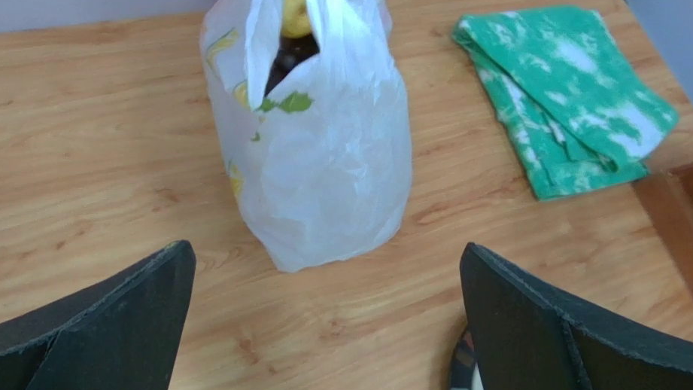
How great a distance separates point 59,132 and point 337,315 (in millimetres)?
358

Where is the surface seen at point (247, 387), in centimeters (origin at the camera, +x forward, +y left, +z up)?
(46.5, 9.6, -18.5)

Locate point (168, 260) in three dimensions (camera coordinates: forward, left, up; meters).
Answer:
(0.123, 0.045, -0.017)

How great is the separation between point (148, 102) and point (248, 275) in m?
0.23

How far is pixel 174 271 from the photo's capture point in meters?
0.13

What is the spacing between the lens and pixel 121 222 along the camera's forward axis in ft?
1.62

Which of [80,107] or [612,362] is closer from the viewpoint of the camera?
[612,362]

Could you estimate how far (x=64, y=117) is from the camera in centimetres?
52.1

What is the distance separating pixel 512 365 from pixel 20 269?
1.612 feet

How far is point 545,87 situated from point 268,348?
50.3cm

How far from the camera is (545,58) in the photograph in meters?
0.71

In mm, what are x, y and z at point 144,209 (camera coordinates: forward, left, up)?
(505, 213, -15)

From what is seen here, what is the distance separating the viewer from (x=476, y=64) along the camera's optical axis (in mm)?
691

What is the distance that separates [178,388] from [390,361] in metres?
0.21

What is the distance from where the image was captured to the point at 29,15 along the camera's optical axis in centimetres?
53.2

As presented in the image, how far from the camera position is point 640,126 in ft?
2.29

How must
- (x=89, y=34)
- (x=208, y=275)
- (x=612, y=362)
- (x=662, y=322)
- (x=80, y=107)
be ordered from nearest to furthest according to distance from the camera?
(x=612, y=362) → (x=208, y=275) → (x=80, y=107) → (x=89, y=34) → (x=662, y=322)

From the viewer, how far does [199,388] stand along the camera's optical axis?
454 mm

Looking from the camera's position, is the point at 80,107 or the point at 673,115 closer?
the point at 80,107

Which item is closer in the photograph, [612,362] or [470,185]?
[612,362]

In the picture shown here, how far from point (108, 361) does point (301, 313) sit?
0.43 meters

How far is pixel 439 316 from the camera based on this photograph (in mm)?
545

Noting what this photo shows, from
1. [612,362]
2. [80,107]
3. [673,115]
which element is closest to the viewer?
[612,362]
